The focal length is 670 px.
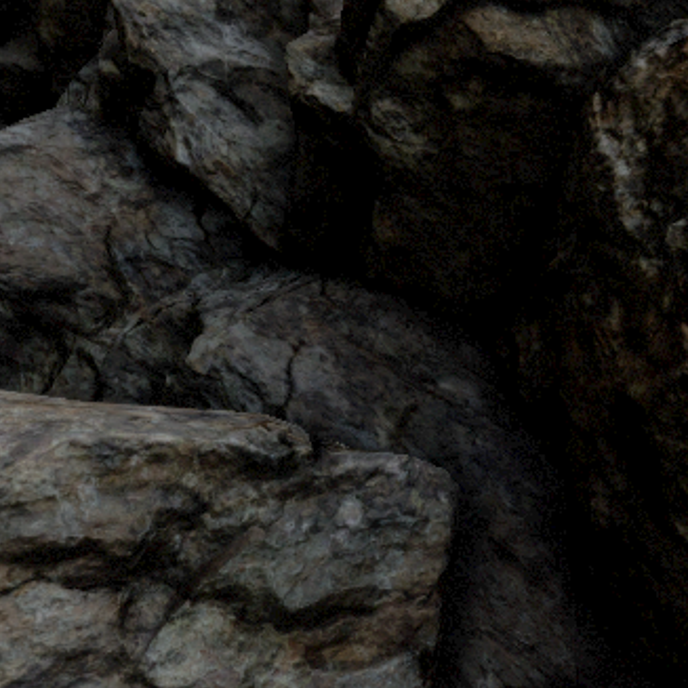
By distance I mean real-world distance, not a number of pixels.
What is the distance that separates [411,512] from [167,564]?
1305 mm

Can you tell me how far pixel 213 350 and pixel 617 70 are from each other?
10.6ft

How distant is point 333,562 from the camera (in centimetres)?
336

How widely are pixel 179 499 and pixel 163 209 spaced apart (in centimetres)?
405

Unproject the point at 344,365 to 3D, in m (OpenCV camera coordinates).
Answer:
(0.02, 0.18, 4.93)

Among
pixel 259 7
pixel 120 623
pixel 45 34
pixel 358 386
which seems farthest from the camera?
pixel 45 34

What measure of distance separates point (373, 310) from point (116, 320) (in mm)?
2267

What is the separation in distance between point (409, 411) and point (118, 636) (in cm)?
248

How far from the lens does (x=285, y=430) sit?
347 centimetres

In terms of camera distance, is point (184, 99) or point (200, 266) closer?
point (200, 266)

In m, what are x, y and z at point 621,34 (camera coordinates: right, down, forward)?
(1.75, -1.89, 4.33)

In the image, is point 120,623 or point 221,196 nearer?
point 120,623

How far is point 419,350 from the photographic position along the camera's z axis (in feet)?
16.4

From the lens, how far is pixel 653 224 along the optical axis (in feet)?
11.4

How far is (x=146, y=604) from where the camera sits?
9.59ft

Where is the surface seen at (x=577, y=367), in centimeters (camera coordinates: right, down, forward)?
(138, 15, 385)

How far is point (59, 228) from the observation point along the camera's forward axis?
6471 millimetres

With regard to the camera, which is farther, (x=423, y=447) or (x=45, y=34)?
(x=45, y=34)

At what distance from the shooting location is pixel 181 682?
113 inches

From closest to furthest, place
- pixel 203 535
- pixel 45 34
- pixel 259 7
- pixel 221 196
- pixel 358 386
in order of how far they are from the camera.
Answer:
pixel 203 535
pixel 358 386
pixel 221 196
pixel 259 7
pixel 45 34

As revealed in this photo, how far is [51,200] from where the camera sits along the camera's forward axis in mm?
6630

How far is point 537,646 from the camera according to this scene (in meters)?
3.83

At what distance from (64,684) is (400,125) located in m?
3.77
